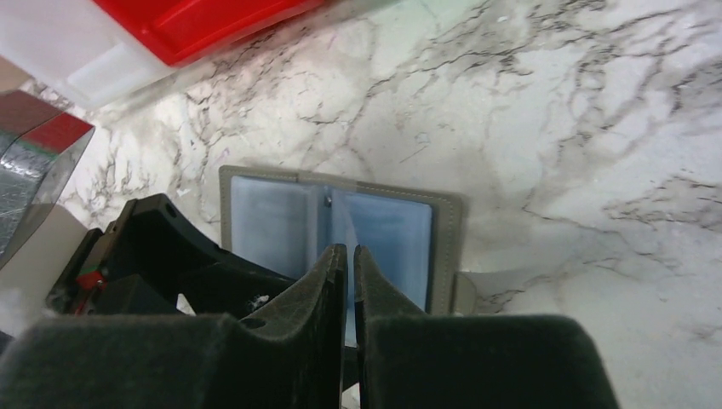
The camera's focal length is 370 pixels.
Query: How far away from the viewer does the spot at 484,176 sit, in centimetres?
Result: about 17.5cm
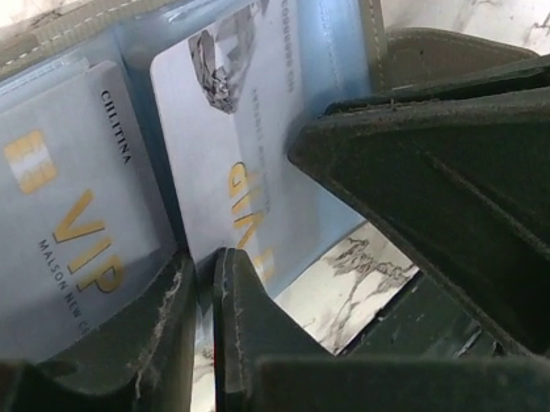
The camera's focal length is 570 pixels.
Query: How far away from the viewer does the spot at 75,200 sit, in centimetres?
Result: about 12.3cm
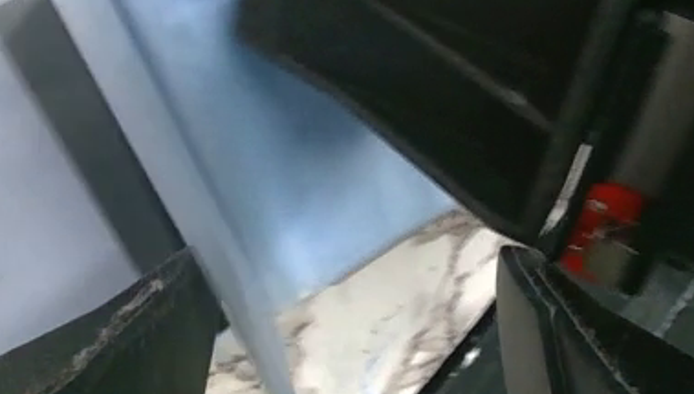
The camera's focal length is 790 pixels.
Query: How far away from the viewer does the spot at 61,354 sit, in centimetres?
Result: about 9.4cm
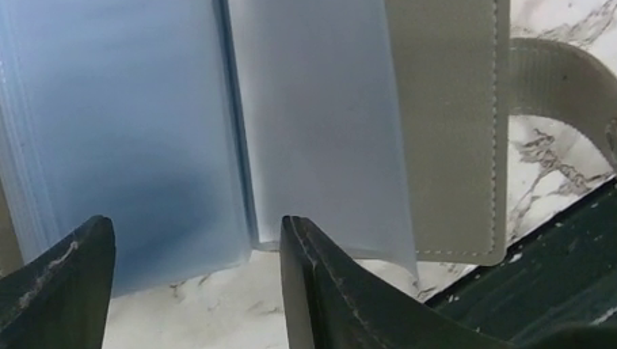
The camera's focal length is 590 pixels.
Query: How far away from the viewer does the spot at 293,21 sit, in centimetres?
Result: about 15.4cm
